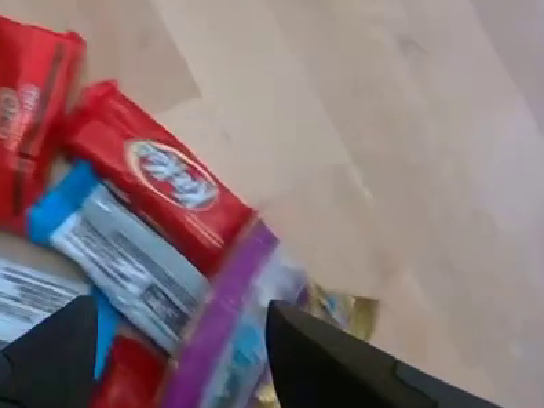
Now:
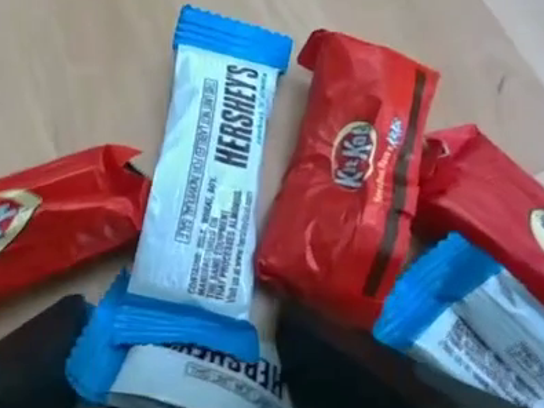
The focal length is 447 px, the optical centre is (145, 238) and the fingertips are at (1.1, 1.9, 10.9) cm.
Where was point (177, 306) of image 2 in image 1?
out of view
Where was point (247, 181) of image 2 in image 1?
out of view
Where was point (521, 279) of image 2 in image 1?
[121, 188]
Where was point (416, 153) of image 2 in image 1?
[51, 108]
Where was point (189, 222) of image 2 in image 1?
out of view
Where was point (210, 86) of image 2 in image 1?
out of view
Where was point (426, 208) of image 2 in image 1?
[65, 146]
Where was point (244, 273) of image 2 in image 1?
out of view
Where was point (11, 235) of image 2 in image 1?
out of view
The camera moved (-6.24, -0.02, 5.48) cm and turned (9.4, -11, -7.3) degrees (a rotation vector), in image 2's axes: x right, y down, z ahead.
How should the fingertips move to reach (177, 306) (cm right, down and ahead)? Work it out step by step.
Same point in image 1: out of view, so can't triangulate
Depth by eye: about 9.8 cm
Right of the camera = (x - centre x) * depth / focal length = (177 - 145) * 9.8 / 447 = 0.7 cm
Down from the camera = (y - centre y) * depth / focal length = (306 - 238) * 9.8 / 447 = 1.5 cm
Offset = (right, down, depth) - fingertips = (0.7, 1.5, 9.8) - (1.1, 1.9, 10.9) = (-0.4, -0.4, -1.1) cm
Would closing now pinch that exact spot? yes
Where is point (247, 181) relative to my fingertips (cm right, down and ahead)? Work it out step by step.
Same point in image 1: out of view, so can't triangulate
Depth by eye: about 10.6 cm
Right of the camera = (x - centre x) * depth / focal length = (247 - 145) * 10.6 / 447 = 2.4 cm
Down from the camera = (y - centre y) * depth / focal length = (181 - 238) * 10.6 / 447 = -1.4 cm
Offset = (right, down, depth) - fingertips = (2.4, -1.4, 10.6) - (1.1, 1.9, 10.9) = (1.3, -3.3, -0.3) cm
Would closing now pinch that exact spot? no
